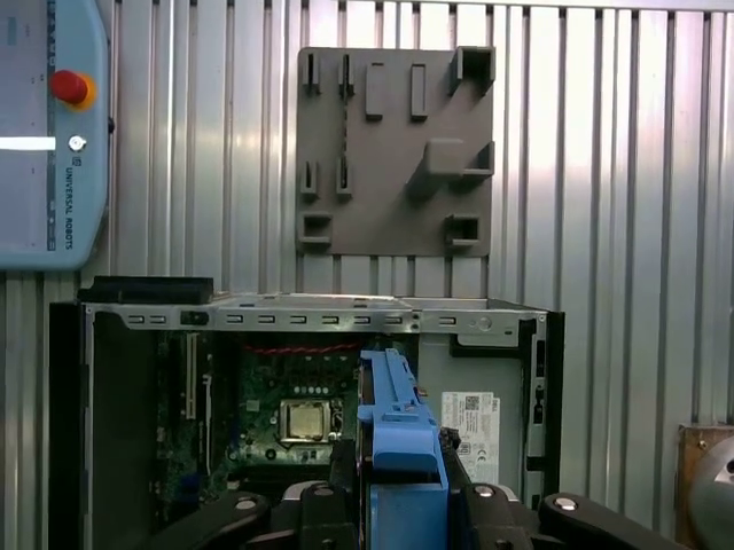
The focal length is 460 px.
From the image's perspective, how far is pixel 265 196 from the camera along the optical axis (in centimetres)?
48.1

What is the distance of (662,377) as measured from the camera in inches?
19.44

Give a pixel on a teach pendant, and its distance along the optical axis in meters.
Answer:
[52, 127], 0.440 meters

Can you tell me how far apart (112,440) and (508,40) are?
0.54m

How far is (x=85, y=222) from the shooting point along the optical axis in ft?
1.44

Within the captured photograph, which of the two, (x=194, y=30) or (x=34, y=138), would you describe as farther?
(x=194, y=30)

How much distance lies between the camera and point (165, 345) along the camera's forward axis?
0.47 meters

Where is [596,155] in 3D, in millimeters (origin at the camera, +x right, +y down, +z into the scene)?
(251, -137, 489)

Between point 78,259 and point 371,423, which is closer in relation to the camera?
point 371,423

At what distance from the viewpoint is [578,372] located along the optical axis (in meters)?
0.49

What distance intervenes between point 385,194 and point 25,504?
51.3 centimetres

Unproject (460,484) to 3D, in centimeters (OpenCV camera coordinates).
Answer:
(2.6, 5.6, 12.6)

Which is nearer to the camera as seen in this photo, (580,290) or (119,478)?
(119,478)

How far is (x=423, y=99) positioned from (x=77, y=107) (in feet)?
1.12

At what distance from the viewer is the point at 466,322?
1.044ft

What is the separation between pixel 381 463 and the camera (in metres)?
0.13

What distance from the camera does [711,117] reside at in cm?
49.1

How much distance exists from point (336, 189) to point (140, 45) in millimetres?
266
